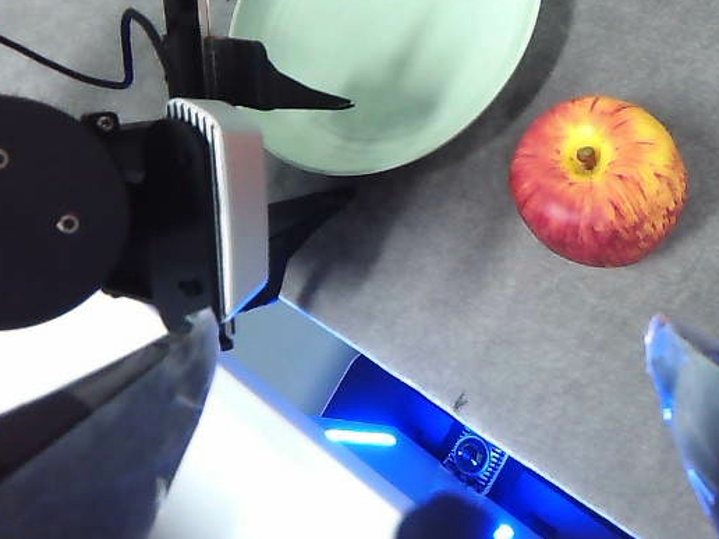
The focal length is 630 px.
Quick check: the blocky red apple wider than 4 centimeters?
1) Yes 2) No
1

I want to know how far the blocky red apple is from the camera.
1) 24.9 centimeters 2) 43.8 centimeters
1

